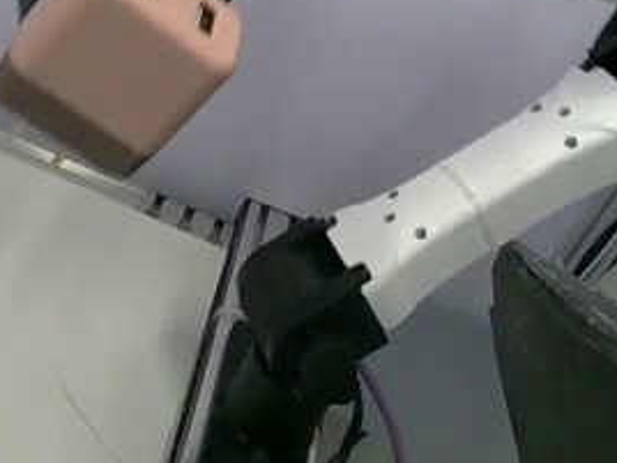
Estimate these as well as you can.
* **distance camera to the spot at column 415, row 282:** 518 millimeters
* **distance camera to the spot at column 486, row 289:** 879 millimeters
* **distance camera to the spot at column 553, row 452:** 121 millimeters
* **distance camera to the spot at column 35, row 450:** 525 millimeters
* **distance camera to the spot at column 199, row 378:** 630 millimeters
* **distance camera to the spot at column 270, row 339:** 517 millimeters
